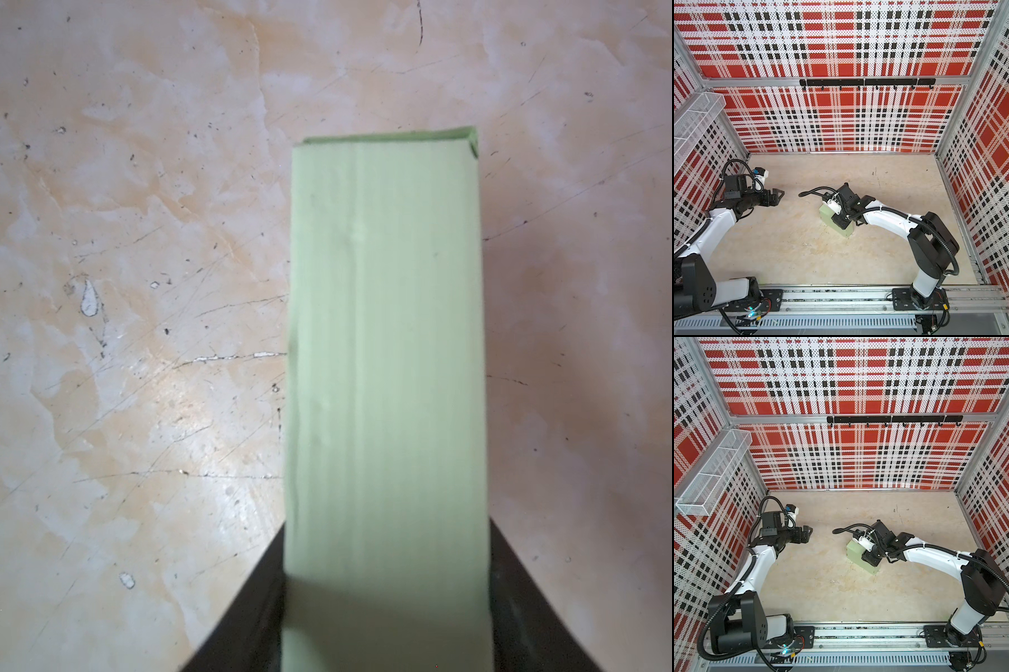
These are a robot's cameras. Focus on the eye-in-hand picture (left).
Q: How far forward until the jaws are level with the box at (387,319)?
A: 0.009 metres
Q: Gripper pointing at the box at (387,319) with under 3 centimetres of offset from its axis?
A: no
